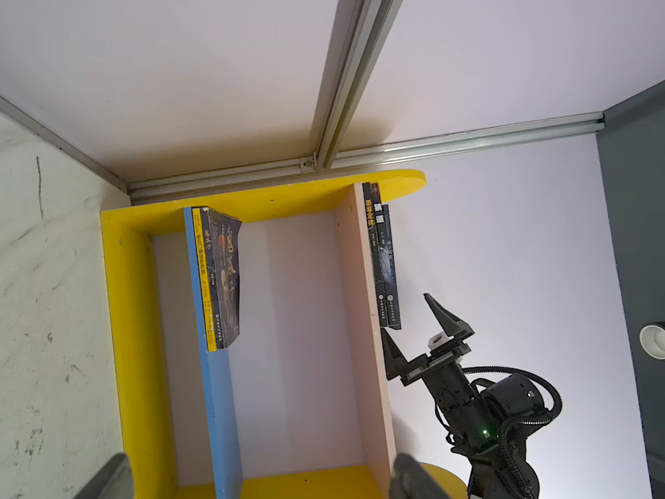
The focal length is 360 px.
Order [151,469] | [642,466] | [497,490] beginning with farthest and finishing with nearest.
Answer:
[642,466] > [151,469] > [497,490]

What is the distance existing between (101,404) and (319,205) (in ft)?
1.568

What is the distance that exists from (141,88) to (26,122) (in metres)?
0.145

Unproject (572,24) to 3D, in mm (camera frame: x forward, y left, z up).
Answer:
(484, -265, 238)

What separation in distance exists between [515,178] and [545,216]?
0.303 feet

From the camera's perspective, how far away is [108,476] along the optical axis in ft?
0.237

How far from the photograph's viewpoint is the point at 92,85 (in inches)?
14.87

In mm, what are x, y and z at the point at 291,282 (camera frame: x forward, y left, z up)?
(746, 91, -66)

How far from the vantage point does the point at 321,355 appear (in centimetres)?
74.3

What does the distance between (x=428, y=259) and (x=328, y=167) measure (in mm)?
272

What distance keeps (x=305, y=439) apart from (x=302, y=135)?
555 mm

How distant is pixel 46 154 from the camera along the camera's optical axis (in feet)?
1.282

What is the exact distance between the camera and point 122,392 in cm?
49.2

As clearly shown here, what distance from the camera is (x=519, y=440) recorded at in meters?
0.542

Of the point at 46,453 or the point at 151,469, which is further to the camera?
the point at 151,469

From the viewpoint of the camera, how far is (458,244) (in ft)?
2.631

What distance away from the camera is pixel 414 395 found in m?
0.767

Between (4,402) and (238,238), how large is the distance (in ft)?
1.523

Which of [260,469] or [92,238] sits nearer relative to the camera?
[92,238]

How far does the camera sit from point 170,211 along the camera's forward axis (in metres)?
0.539

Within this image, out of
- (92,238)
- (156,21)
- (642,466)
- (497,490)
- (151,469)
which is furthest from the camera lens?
(642,466)

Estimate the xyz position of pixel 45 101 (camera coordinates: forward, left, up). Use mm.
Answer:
(380, 339, 165)

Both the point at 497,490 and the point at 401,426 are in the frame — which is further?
the point at 401,426
